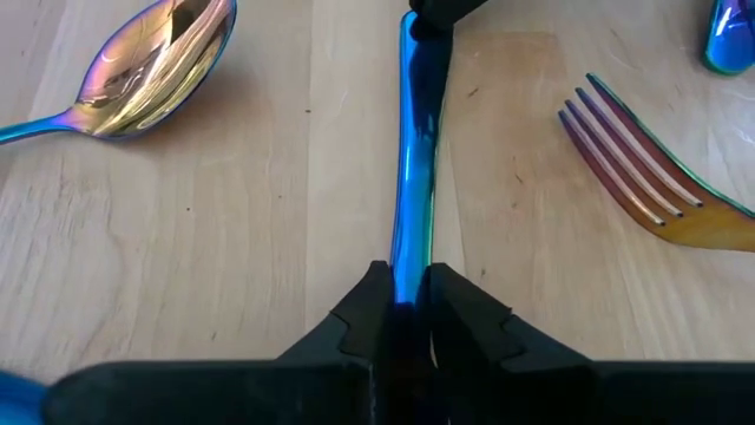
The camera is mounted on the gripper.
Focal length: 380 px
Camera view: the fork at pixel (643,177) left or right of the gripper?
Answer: right
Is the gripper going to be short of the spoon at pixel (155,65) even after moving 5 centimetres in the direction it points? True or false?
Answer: false
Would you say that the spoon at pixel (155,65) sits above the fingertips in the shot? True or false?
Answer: true
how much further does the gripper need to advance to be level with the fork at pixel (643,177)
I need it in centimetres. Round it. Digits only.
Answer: 1
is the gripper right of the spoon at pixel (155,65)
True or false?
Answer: true
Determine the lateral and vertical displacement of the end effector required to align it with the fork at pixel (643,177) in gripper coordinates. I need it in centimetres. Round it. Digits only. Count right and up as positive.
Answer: [7, 3]
